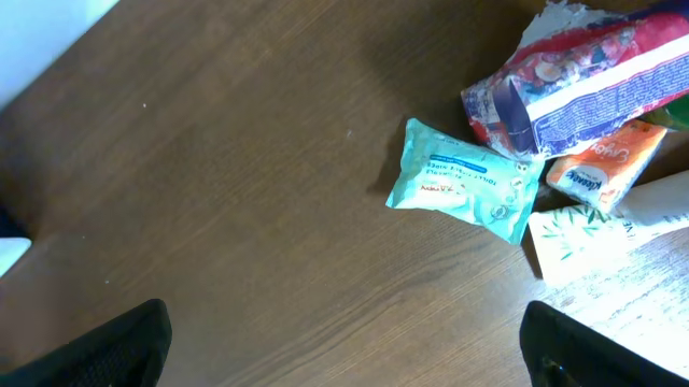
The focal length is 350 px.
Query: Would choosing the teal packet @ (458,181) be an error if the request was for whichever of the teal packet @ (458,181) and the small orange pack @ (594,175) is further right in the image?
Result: yes
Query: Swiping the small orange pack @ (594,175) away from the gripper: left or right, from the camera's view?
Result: right
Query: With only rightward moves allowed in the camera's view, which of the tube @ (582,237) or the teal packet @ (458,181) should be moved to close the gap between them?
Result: the teal packet
